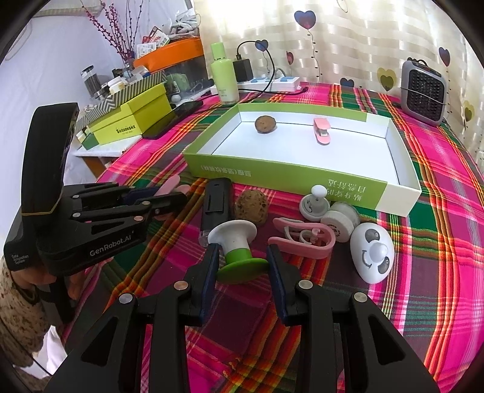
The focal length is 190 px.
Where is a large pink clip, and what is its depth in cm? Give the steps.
Pixel: (310, 235)
Endpoints: (298, 255), (305, 222)
Span in the image = sqrt((305 - 298)**2 + (255 - 222)**2) = 34 px
Actual span ~ 2.4 cm
Distance from the camera = focal length * actual span / span in the image = 190 * 2.4 / 34 = 13.4 cm
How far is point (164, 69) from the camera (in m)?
0.45
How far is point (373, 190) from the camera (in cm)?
12.3
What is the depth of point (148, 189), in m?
0.17
